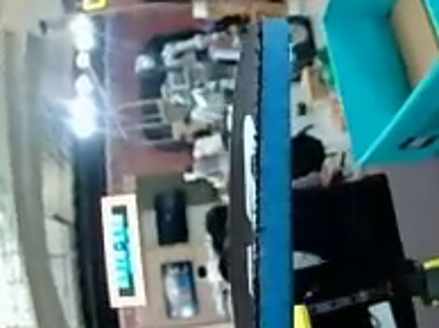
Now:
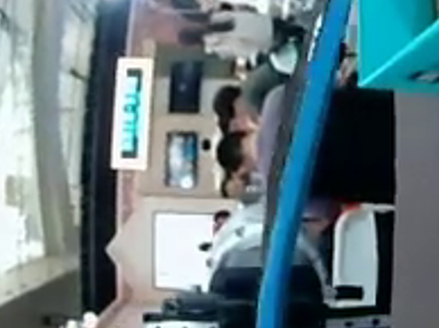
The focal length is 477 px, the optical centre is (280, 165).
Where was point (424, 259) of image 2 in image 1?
out of view
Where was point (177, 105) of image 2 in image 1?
[166, 236]
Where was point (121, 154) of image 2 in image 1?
[118, 293]
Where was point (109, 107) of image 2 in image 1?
[99, 247]
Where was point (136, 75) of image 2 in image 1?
[121, 212]
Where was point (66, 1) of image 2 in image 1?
[41, 146]
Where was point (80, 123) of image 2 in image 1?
[72, 267]
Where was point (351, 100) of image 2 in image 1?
[341, 195]
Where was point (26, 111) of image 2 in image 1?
[16, 261]
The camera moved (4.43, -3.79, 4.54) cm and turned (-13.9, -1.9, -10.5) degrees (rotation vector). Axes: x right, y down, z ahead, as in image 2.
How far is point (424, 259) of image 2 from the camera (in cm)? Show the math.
Match in image 1: out of view, so can't triangulate
Depth ~ 78.9 cm
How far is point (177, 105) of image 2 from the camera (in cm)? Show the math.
Match in image 1: (166, 236)
Lens distortion: small
Corrected for the turn = (166, 236) rotated by (13.9, 1.9, 10.5) degrees = (182, 100)
Disparity in x = 182 - 177 = 5 px, too small to triangulate
Depth ~ 709.2 cm
